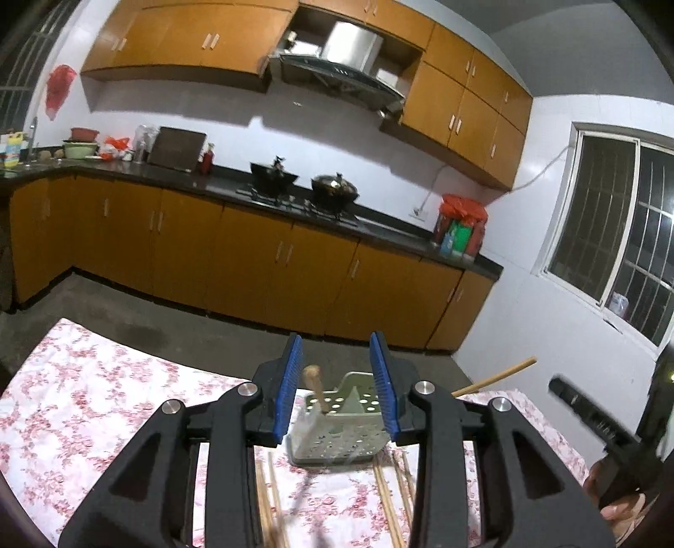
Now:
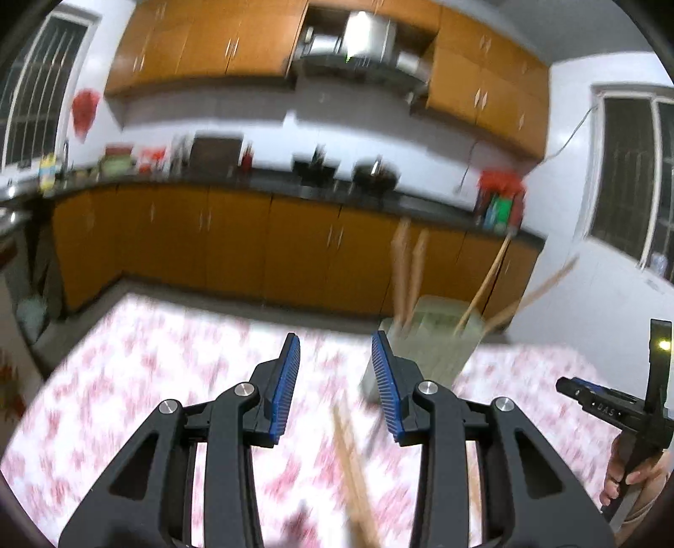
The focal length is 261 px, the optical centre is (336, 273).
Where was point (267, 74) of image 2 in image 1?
[242, 71]
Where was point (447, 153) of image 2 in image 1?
[412, 174]
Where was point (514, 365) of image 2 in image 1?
hidden
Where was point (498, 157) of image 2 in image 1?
[464, 183]
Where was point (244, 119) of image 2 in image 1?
[212, 115]
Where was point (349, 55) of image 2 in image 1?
[328, 61]
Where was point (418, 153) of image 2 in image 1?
[381, 171]
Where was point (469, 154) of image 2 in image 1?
[434, 177]
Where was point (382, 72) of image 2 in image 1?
[359, 83]
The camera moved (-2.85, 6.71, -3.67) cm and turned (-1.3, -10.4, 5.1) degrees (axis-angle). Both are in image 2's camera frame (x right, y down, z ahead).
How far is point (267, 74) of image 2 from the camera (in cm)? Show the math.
In image 1: (242, 71)
Lens distortion: too large to triangulate
Depth ≈ 124.0 cm
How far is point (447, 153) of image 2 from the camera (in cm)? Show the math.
In image 1: (412, 174)
Lens distortion: too large to triangulate
Depth ≈ 179.4 cm
